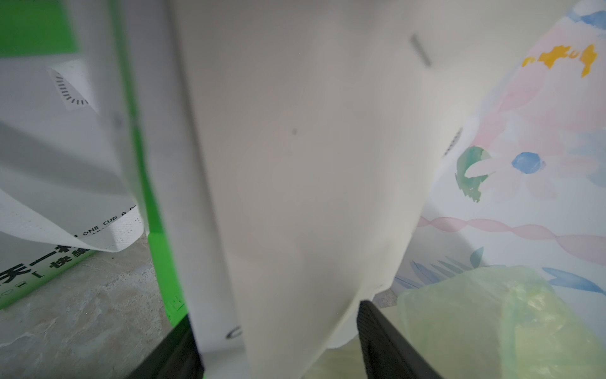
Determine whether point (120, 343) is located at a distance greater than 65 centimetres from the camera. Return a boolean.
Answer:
False
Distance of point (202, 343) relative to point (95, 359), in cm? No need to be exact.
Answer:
30
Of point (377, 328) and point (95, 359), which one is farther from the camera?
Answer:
point (95, 359)
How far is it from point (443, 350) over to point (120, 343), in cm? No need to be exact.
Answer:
35
